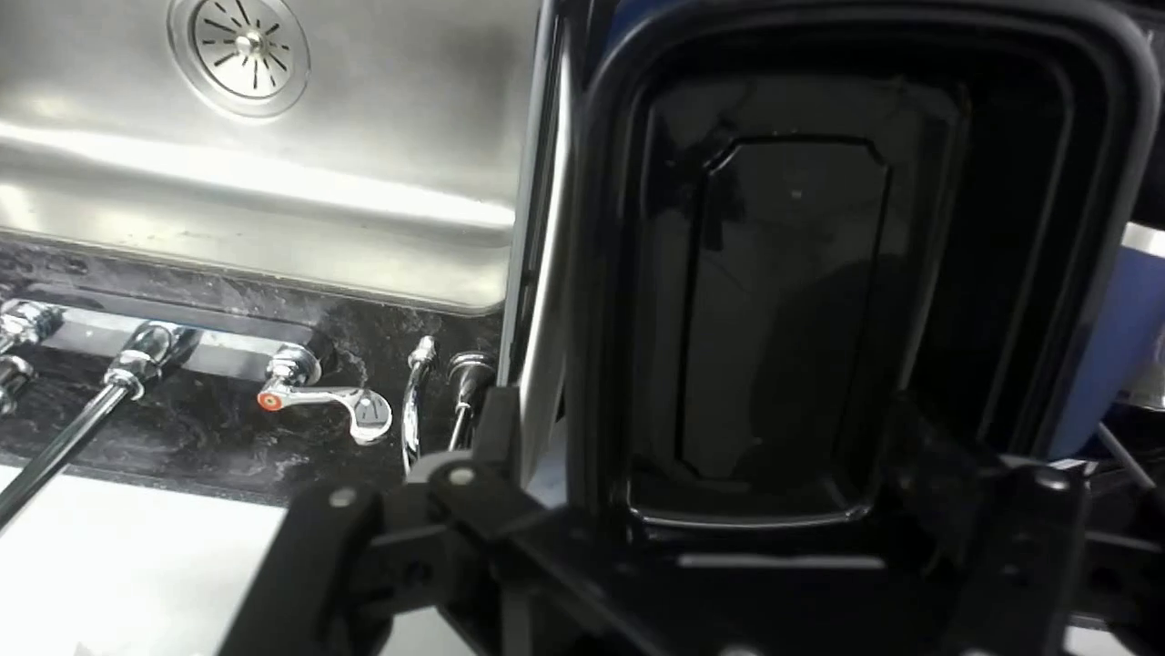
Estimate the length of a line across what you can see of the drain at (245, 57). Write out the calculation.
Actual span ≈ 11.2 cm
Edge pixels: (177, 57), (308, 57)
Apparent span = 308 - 177 = 131 px
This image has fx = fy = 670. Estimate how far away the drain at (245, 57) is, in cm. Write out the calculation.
Distance = focal length × actual span / apparent span = 670 × 11.2 / 131 = 57.3 cm
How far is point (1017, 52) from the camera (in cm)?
18.2
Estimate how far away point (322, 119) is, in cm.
58.3
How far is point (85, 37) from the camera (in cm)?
55.7
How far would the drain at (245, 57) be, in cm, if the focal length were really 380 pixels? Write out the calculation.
Distance = focal length × actual span / apparent span = 380 × 11.2 / 131 = 32.5 cm
